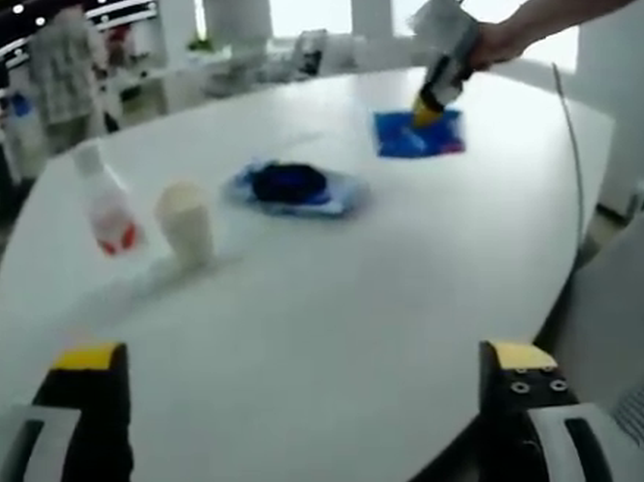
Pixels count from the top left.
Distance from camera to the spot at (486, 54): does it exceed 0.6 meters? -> nope
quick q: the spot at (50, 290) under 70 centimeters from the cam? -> yep
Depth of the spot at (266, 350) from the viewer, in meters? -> Somewhere near 0.26 meters.
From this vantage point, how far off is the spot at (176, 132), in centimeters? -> 76 centimeters.
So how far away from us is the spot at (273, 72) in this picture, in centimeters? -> Somewhere near 244 centimeters.
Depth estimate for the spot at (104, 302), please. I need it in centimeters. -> The depth is 30 centimeters.
